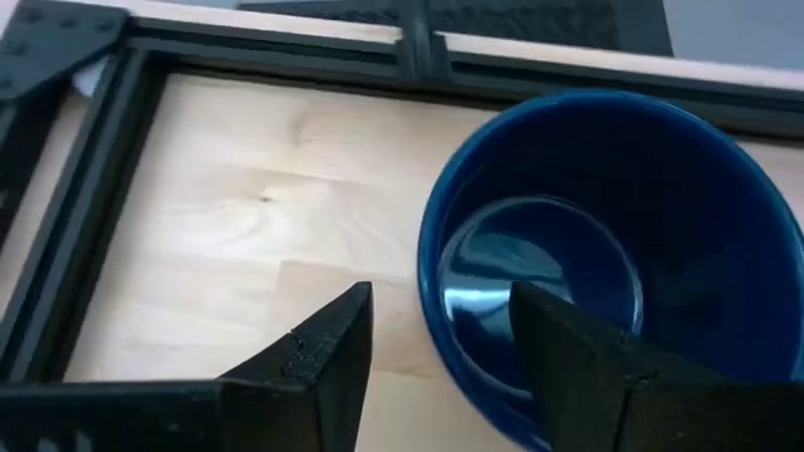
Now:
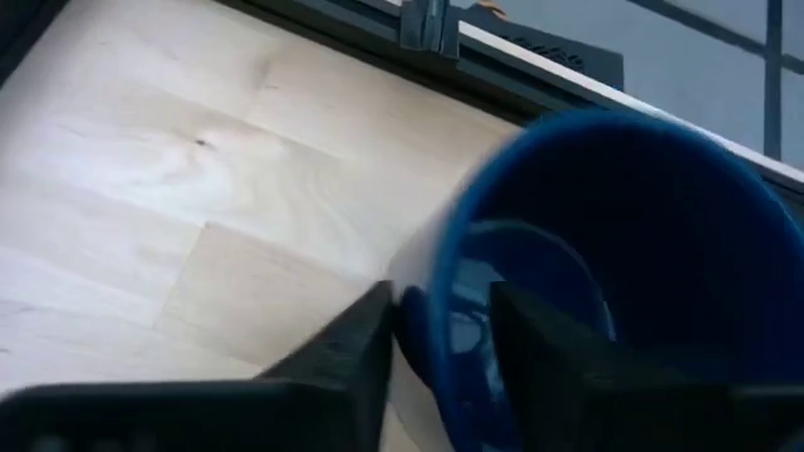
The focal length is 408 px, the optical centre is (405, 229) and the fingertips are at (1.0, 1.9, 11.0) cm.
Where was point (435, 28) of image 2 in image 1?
[425, 54]
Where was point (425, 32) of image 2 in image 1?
[417, 60]
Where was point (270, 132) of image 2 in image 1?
[316, 177]
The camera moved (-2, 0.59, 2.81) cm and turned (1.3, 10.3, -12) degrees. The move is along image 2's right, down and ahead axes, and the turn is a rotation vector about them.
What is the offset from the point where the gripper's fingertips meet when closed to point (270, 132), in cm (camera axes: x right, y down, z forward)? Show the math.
In image 1: (316, 177)
Lens distortion: small
With the camera's turn undone = (316, 177) rotated by (-1.3, -10.3, 12) degrees = (249, 158)
Disparity in y = 158 - 132 = 26 px
Pixels from centre = 158 - 229 = -71 px
Depth = (focal length × move down - pixels from centre × move ahead) / disparity = (408 × 0.59 - (-71) × 2.81) / 26 = (240.72 - (-199.51)) / 26 = 440.23 / 26 = 16.9 cm
Right of the camera = (x - centre x) × depth / focal length = (270 - 405) × 16.9 / 408 = -5.6 cm
Down from the camera = (y - centre y) × depth / focal length = (132 - 229) × 16.9 / 408 = -4.0 cm
Offset = (right, down, depth) - fingertips = (-5.6, -4.0, 16.9) - (1.0, 1.9, 11.0) = (-6.6, -5.9, 5.9) cm
Between the fingers? no
